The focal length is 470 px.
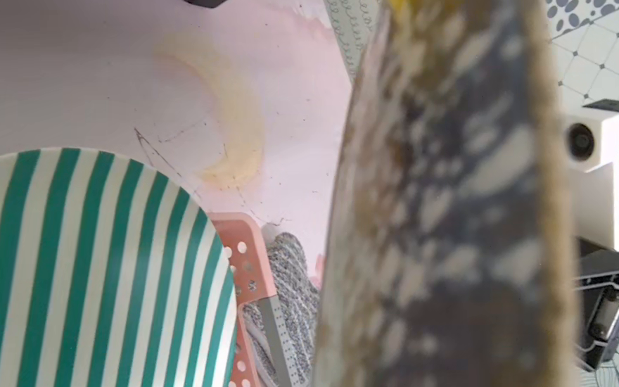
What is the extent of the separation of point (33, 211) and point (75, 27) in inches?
8.18

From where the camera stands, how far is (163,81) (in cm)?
45.5

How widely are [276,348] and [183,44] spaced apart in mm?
288

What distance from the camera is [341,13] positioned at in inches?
34.03

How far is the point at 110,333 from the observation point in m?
0.280

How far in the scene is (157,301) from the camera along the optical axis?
1.004 ft

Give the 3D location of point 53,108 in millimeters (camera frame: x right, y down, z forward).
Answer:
(-179, -53, 364)

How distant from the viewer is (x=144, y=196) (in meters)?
0.291

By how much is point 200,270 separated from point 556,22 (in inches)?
24.46

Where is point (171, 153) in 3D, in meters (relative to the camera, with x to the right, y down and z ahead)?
(-0.118, -0.029, 0.436)

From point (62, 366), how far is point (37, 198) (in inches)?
3.38

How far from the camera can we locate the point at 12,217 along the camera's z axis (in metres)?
0.233

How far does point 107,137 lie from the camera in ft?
1.282

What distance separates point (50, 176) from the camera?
24.5 centimetres

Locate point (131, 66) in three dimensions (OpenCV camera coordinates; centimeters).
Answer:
(-14.7, -9.6, 43.1)

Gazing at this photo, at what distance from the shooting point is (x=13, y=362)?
0.775 ft
